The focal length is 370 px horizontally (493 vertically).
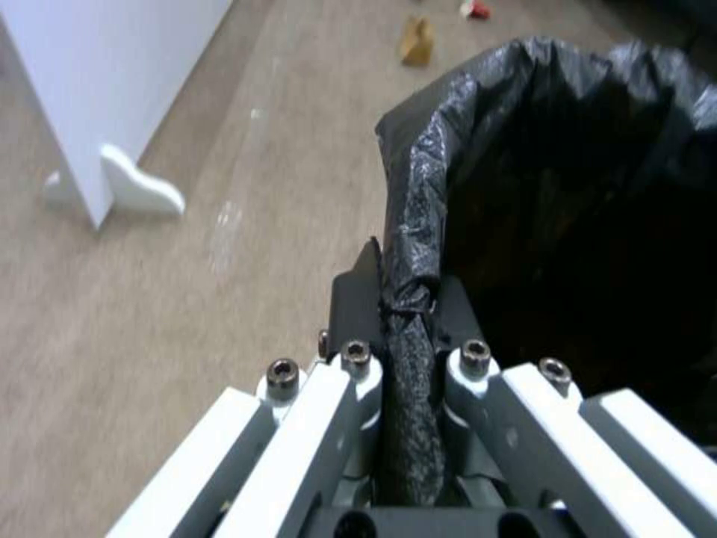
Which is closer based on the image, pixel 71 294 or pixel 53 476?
pixel 53 476

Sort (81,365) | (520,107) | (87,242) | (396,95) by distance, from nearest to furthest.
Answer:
(520,107), (81,365), (87,242), (396,95)

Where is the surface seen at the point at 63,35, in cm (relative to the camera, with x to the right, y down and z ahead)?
(-50.3, -29.6, 61.1)

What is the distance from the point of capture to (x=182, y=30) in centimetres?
101.5

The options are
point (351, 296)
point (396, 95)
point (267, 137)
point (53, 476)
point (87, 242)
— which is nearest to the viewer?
point (351, 296)

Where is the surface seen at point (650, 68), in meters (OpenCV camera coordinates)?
(0.122, -0.063, 0.152)

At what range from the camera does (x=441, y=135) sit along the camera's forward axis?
0.120 metres

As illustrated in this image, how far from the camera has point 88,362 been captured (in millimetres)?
599

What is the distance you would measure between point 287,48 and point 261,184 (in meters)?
0.580

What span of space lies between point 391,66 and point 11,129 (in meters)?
1.076

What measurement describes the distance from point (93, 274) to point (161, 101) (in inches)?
15.99

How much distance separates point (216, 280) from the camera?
710 mm

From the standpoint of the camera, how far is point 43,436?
0.533 metres

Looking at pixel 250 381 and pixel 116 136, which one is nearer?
pixel 250 381

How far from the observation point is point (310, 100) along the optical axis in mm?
1090

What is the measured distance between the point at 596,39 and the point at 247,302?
168.9 cm

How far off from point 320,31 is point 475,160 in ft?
4.543

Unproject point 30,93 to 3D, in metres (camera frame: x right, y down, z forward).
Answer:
(-0.510, -0.203, 0.558)

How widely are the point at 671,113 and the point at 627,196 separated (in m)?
0.029

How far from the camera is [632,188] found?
0.166 m

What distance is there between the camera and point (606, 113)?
0.153 m

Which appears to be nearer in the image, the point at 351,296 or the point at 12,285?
the point at 351,296

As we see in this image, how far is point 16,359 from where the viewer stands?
1.938 feet
